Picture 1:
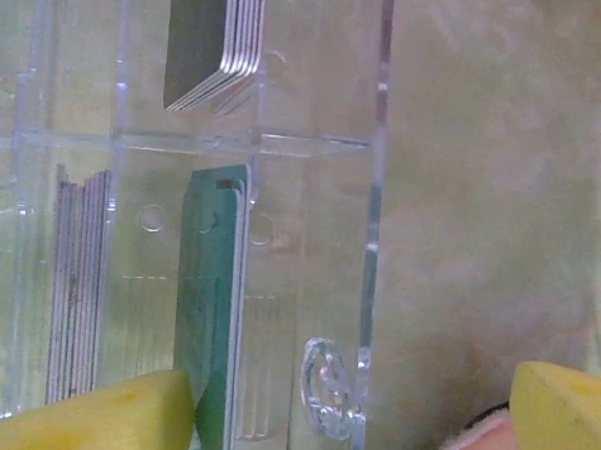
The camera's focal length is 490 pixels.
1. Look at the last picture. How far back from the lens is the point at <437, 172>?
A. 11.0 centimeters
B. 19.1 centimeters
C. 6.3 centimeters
B.
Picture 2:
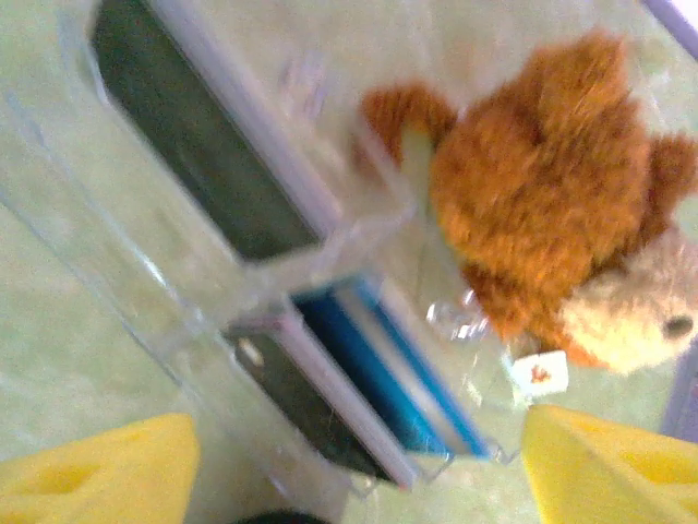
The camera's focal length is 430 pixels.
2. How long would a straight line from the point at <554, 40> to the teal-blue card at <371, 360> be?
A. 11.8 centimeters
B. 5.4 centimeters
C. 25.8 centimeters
C.
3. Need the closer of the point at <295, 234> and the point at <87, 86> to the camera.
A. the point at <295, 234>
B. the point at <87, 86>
A.
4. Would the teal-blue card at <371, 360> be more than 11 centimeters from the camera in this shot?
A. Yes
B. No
A.
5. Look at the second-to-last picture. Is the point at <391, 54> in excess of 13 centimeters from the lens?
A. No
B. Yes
B.
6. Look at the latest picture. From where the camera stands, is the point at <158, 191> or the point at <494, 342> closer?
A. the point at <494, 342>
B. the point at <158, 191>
B.
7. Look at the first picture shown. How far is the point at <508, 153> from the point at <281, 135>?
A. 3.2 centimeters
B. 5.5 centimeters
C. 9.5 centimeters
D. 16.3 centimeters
C.
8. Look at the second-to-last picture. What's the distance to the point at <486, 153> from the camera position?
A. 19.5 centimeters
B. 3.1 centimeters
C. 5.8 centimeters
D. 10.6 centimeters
A.
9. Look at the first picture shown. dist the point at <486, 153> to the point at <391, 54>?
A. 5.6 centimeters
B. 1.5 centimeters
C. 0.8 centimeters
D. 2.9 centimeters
A.
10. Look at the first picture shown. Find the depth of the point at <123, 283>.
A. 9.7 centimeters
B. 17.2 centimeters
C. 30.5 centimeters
B.
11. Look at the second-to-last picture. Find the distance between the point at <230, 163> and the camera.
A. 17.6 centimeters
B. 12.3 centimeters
A.
